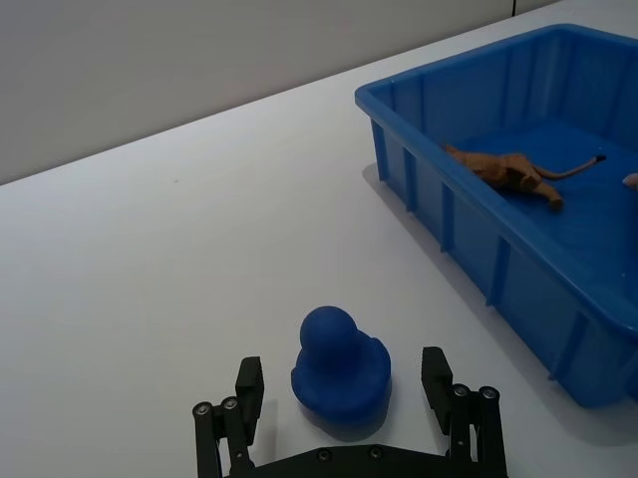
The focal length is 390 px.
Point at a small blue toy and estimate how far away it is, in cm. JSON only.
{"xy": [342, 370], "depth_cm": 15.6}
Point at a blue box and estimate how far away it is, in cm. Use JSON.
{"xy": [548, 94], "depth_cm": 31.4}
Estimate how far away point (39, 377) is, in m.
0.223
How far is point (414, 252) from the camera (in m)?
0.248
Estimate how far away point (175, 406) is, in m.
0.197
